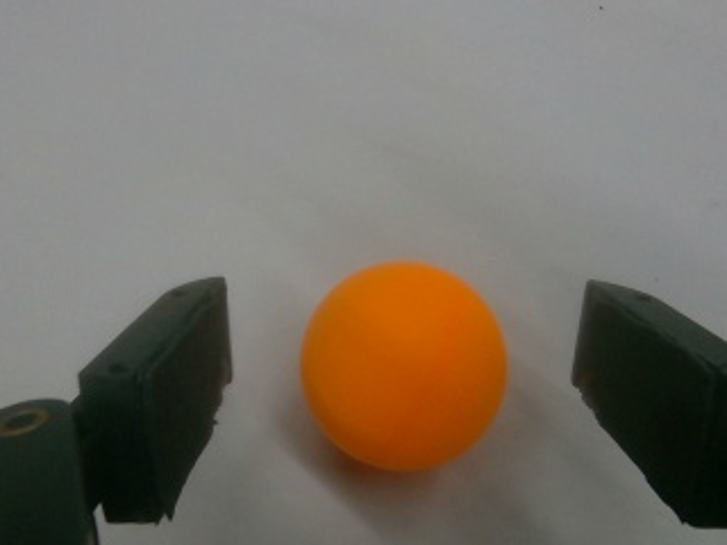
The orange ball has a width of 4.0 centimetres.
The distance between the lens and the orange ball is 9.2 centimetres.
